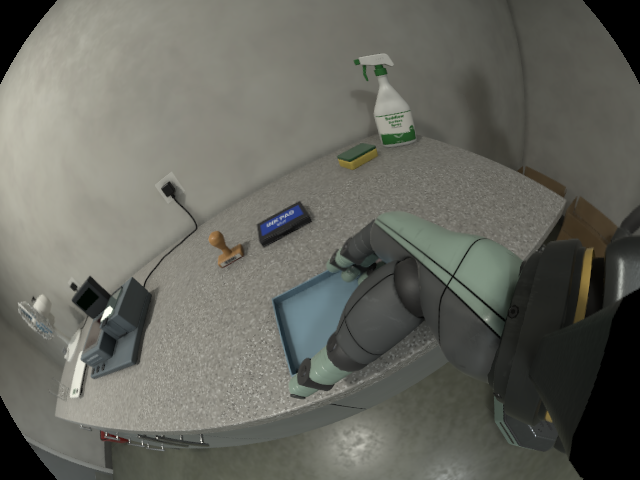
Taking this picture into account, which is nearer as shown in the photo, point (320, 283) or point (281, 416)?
point (281, 416)

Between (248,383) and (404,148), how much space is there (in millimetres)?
618

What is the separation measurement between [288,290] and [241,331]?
0.098 metres

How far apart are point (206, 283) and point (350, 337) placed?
0.400m

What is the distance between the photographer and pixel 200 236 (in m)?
0.589

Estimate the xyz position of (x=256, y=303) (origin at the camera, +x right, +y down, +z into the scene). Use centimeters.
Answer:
(-9.9, 9.9, 31.6)

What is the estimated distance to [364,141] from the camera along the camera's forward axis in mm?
654

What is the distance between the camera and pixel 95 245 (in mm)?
515

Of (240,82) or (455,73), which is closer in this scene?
(240,82)

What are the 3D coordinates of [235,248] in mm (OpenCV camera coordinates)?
(-176, 18, 423)

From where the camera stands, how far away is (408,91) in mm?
614

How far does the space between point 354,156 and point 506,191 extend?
0.359 m

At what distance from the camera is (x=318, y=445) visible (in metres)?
0.707

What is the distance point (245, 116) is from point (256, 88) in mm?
90

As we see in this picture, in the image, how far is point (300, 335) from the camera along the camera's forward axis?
24.8 centimetres

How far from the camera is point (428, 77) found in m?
0.593

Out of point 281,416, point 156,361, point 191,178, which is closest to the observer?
point 281,416

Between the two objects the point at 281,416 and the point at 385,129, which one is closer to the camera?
the point at 281,416

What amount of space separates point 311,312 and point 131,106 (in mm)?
736

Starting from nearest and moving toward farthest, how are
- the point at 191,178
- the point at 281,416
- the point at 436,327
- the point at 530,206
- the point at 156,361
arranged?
the point at 436,327 < the point at 281,416 < the point at 530,206 < the point at 156,361 < the point at 191,178

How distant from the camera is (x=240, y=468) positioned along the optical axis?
0.645 m

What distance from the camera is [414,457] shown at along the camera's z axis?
524mm

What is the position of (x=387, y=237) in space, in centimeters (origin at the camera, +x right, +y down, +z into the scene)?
(3.9, -0.1, 11.8)
